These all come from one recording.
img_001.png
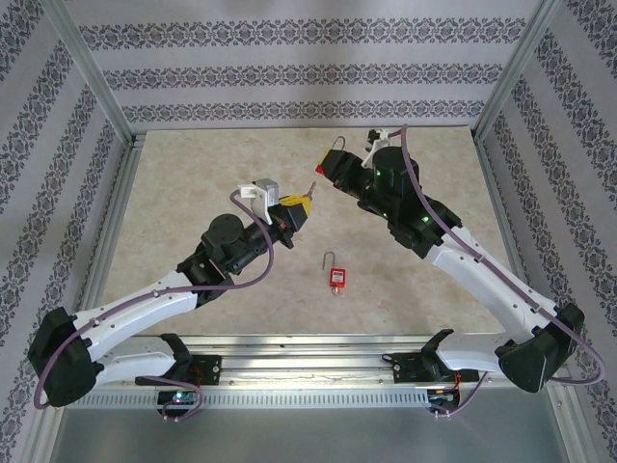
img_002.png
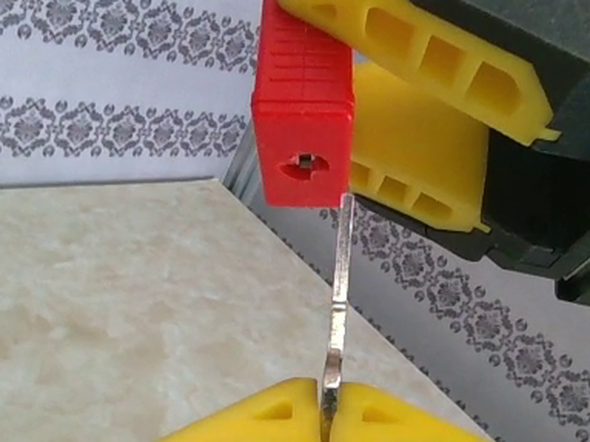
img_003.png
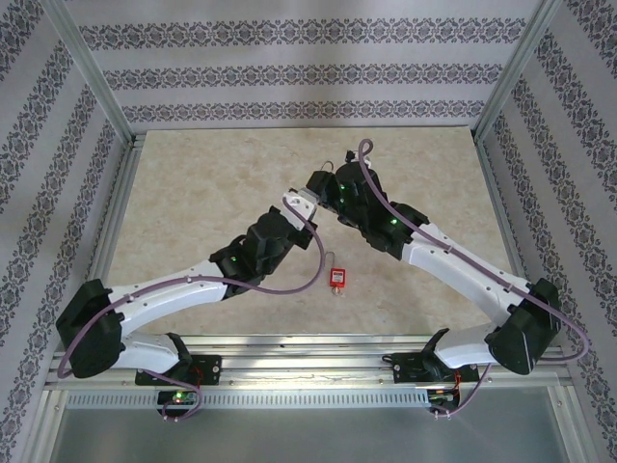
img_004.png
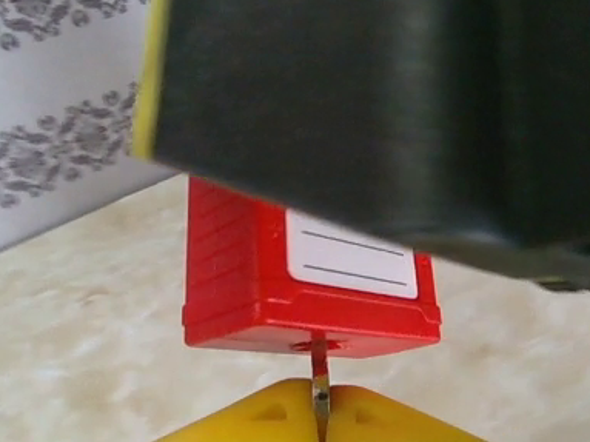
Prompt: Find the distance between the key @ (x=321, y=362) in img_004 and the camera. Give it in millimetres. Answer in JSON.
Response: {"value_mm": 94}

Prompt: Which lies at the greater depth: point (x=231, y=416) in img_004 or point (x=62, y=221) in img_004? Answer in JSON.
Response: {"value": "point (x=62, y=221) in img_004"}

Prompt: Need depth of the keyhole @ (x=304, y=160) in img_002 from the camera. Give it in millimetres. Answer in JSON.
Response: {"value_mm": 137}

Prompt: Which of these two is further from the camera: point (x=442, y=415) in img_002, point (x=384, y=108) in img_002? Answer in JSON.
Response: {"value": "point (x=442, y=415) in img_002"}

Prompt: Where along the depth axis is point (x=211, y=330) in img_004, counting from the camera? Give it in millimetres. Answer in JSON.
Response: {"value_mm": 87}

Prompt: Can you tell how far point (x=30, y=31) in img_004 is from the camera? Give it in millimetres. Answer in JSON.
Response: {"value_mm": 498}

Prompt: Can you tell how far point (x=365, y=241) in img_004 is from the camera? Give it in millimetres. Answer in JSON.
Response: {"value_mm": 92}

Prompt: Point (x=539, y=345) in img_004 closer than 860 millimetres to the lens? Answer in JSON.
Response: {"value": true}

